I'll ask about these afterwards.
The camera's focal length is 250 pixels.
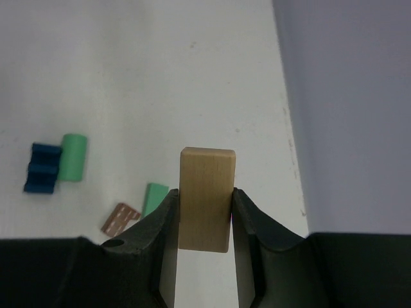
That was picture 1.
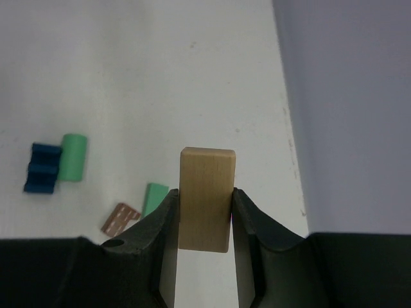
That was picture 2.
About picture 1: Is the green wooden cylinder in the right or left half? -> left
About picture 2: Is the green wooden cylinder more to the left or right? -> left
